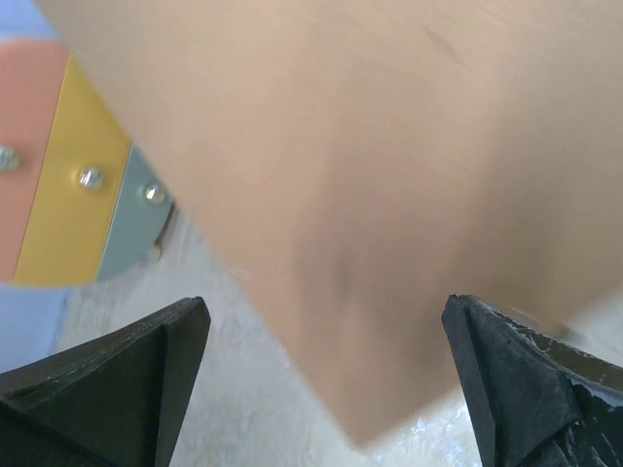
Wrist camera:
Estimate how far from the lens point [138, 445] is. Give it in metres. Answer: about 0.108 metres
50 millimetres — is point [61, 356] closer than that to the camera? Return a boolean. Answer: false
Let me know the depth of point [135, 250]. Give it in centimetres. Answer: about 49.7 centimetres
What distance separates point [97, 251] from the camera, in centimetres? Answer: about 45.5 centimetres
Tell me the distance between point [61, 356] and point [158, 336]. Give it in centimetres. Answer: about 2.4 centimetres
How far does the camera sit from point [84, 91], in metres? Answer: about 0.401 metres
